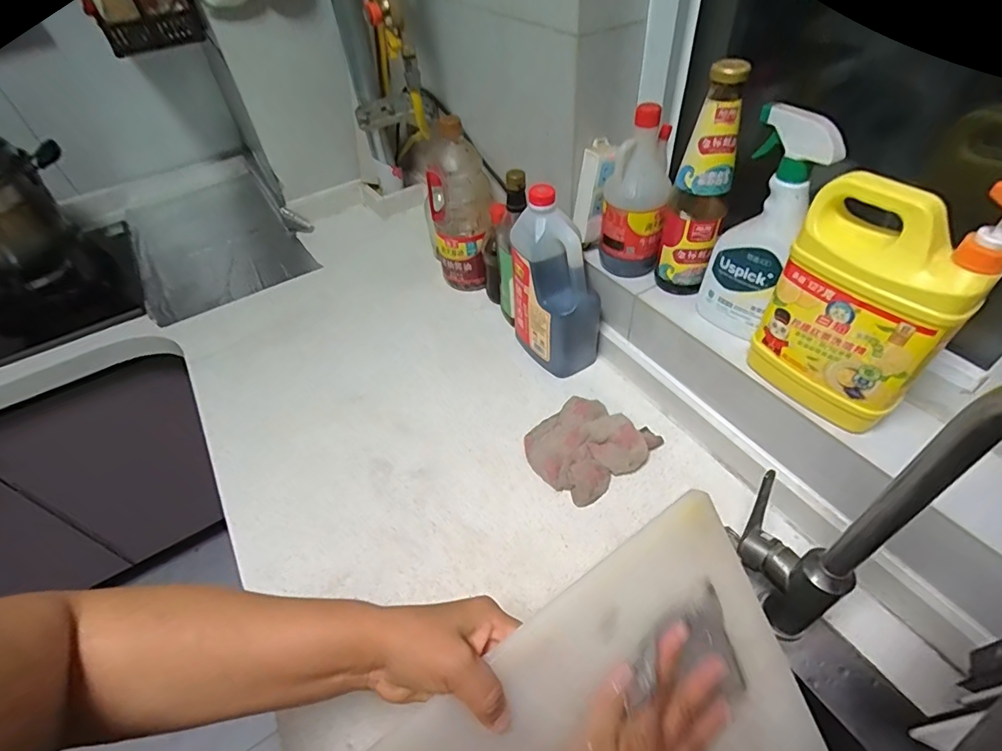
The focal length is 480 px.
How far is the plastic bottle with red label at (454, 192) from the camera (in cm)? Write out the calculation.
Endpoints: (455, 115), (464, 291)
Actual size ≈ 31.5 cm
Size in pixels = √((464 − 455)² + (291 − 115)²) = 176 px
Distance from the camera = focal length × actual size ÷ size in pixels = 480 × 31.5 ÷ 176 = 85.9 cm
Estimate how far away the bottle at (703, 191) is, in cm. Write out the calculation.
Endpoints: (741, 59), (671, 294)
Actual size ≈ 29.6 cm
Size in pixels = √((741 − 671)² + (294 − 59)²) = 245 px
Distance from the camera = focal length × actual size ÷ size in pixels = 480 × 29.6 ÷ 245 = 58.0 cm
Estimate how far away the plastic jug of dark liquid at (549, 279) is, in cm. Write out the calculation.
Endpoints: (550, 184), (558, 377)
Actual size ≈ 28.4 cm
Size in pixels = √((558 − 550)² + (377 − 184)²) = 193 px
Distance from the camera = focal length × actual size ÷ size in pixels = 480 × 28.4 ÷ 193 = 70.6 cm
